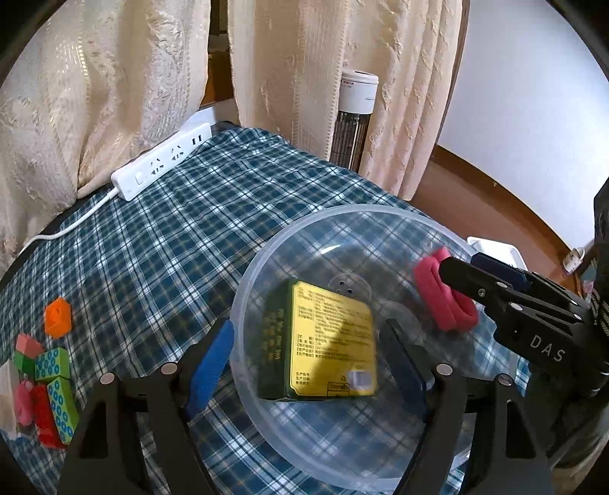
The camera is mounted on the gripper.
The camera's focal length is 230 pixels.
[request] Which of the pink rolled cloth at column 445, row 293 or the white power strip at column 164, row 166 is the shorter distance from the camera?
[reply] the pink rolled cloth
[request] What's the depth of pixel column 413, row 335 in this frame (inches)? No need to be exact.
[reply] 7 in
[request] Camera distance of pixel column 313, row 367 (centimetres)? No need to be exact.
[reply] 11 cm
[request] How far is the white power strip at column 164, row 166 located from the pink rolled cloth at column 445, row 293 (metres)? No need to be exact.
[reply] 0.39 m
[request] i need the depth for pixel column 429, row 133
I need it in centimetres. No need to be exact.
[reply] 101 cm
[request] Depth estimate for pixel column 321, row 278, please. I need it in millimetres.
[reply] 198 mm
